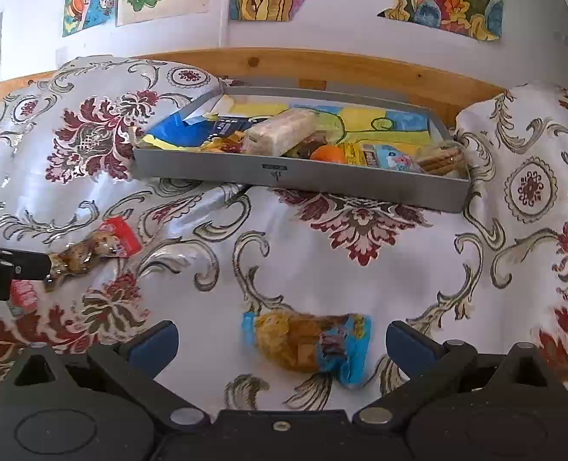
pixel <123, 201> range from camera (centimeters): 34.2
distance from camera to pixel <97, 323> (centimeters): 21.0
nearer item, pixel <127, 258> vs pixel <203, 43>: pixel <127, 258>
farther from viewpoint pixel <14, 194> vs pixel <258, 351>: pixel <14, 194>
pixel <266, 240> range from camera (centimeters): 27.0
